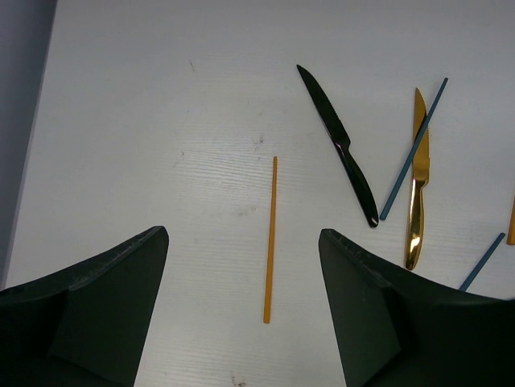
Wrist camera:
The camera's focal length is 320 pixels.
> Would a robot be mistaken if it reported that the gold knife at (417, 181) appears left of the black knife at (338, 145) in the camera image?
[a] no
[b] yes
b
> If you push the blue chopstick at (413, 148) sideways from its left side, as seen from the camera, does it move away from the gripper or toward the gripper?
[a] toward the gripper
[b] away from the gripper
b
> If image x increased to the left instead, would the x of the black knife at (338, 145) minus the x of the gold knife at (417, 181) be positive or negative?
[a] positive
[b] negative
a
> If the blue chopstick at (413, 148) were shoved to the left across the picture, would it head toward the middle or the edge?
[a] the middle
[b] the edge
a
